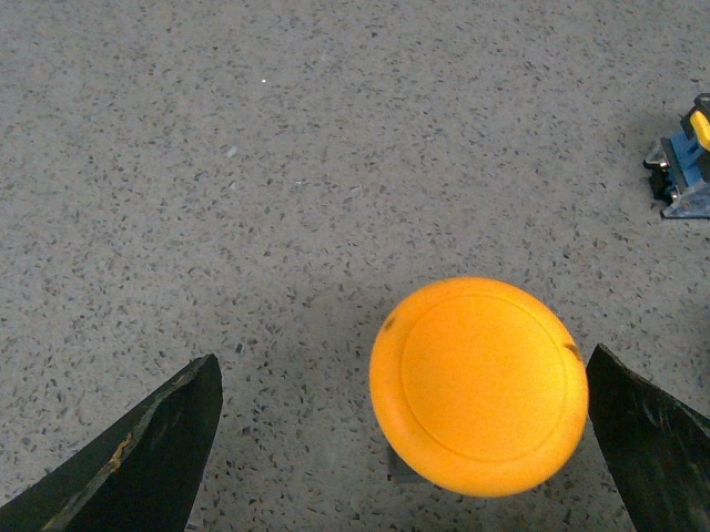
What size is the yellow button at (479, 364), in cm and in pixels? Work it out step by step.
Real size ~ 3.7 cm
Edge pixels: (479, 278), (479, 495)
Size in pixels = 495 - 278 = 217 px
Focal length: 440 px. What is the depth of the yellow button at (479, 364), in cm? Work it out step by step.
Depth = focal length * real size / size in pixels = 440 * 3.7 / 217 = 7.5 cm
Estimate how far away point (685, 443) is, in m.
0.072
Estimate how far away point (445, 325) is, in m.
0.079
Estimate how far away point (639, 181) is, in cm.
18.3
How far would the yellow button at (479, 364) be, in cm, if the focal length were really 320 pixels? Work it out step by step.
Depth = focal length * real size / size in pixels = 320 * 3.7 / 217 = 5.5 cm
